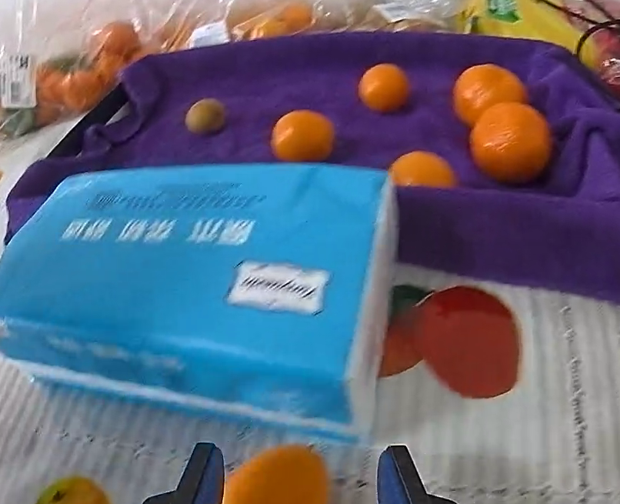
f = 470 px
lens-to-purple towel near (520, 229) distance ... 18.0 centimetres
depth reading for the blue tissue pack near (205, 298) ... 13.3 centimetres
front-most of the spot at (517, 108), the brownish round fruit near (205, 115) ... the spot at (517, 108)
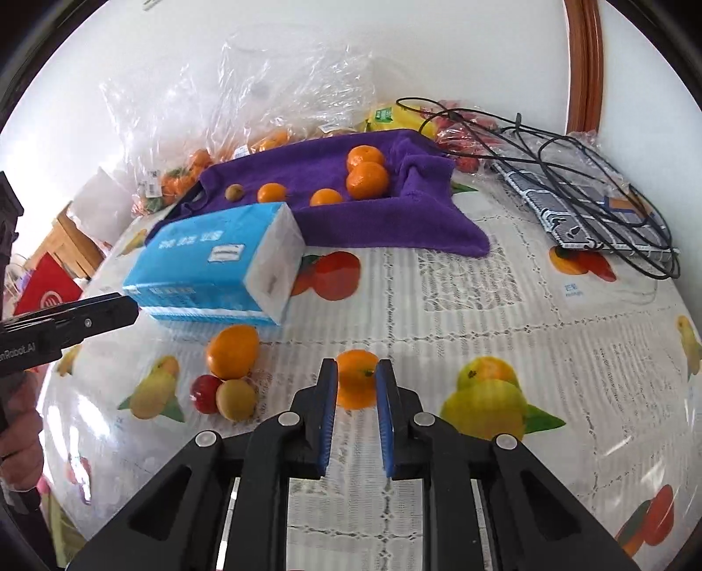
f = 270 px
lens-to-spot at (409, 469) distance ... 6.5 centimetres
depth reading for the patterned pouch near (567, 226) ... 18.4 centimetres
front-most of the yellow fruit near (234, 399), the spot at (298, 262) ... the yellow fruit near (234, 399)
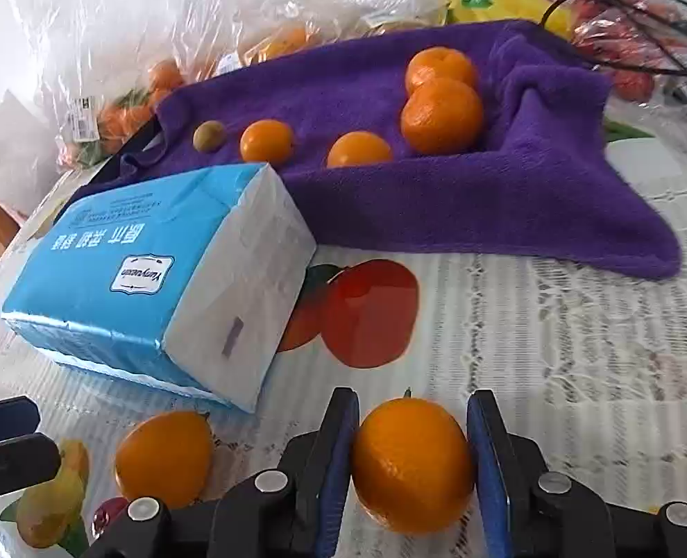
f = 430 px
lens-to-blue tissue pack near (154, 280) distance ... 13.2 centimetres
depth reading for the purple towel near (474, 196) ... 15.8 centimetres
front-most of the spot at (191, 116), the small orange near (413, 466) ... the small orange near (413, 466)
